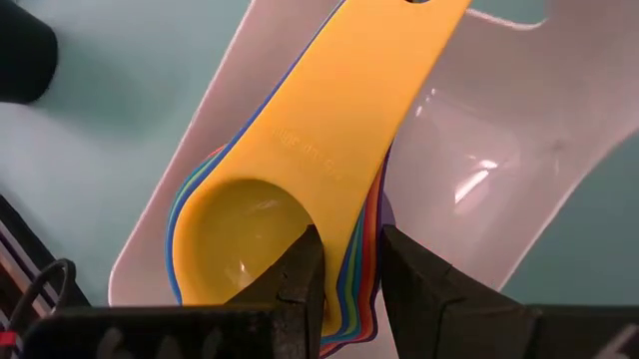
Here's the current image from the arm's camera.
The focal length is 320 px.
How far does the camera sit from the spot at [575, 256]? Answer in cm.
15.9 centimetres.
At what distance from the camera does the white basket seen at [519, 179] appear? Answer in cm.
16.8 centimetres.
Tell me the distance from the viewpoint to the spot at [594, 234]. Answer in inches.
6.2 inches.
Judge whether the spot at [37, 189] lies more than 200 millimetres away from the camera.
Yep.
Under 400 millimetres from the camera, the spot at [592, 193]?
Yep.
